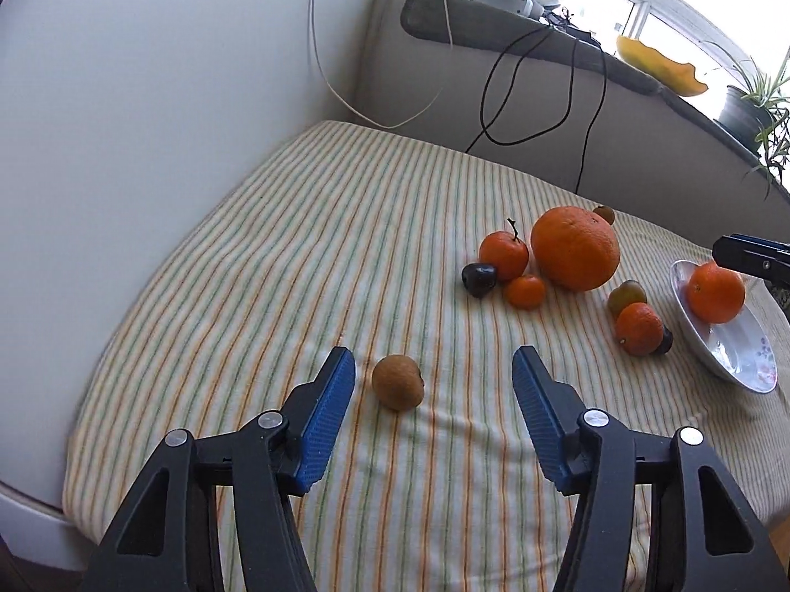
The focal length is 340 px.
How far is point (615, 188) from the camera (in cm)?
53.0
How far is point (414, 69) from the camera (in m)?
0.448
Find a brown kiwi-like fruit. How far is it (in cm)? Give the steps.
Position in the image: (396, 381)
Opposite edges: (373, 391), (421, 375)
Size in the image = sqrt((421 - 373)^2 + (391 - 375)^2) = 51 px
Real size: about 2.3 cm
Depth = focal length * real size / size in the image = 340 * 2.3 / 51 = 15.3 cm
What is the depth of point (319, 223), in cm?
24.0
